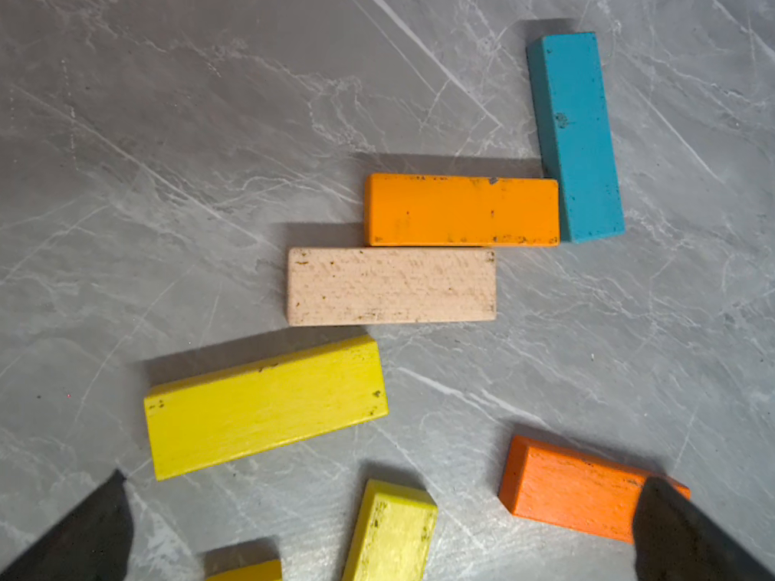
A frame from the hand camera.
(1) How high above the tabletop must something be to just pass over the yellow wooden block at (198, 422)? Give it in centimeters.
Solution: 1.5
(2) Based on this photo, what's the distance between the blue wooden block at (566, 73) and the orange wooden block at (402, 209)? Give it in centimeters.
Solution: 9.8
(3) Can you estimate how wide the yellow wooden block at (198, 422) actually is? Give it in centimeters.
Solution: 3.1
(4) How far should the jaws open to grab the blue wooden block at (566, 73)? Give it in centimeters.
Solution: 3.3
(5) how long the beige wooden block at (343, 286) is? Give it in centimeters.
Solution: 8.7
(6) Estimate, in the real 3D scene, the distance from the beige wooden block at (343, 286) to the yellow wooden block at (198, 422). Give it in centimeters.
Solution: 7.0
